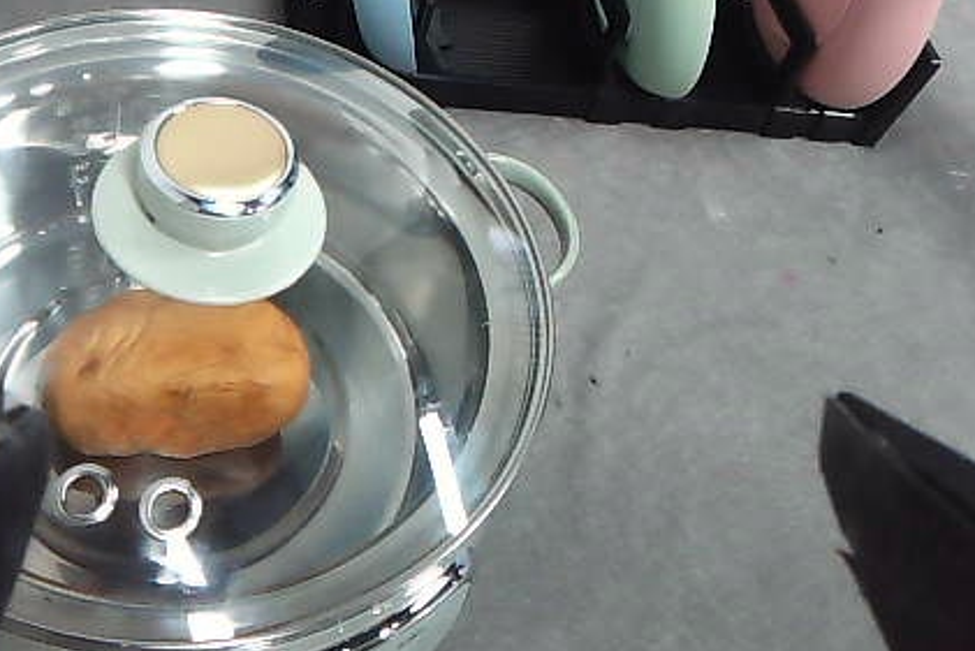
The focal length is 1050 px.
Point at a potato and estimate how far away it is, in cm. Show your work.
Location: (154, 374)
Edge pixels: (50, 371), (309, 378)
Size in the image = sqrt((309 - 50)^2 + (378 - 371)^2) = 259 px
Real size ≈ 9.0 cm
Distance = focal length * real size / size in the image = 1050 * 9.0 / 259 = 36.5 cm
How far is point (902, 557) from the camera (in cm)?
10.3
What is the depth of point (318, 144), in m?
0.439
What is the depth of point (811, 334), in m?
0.593
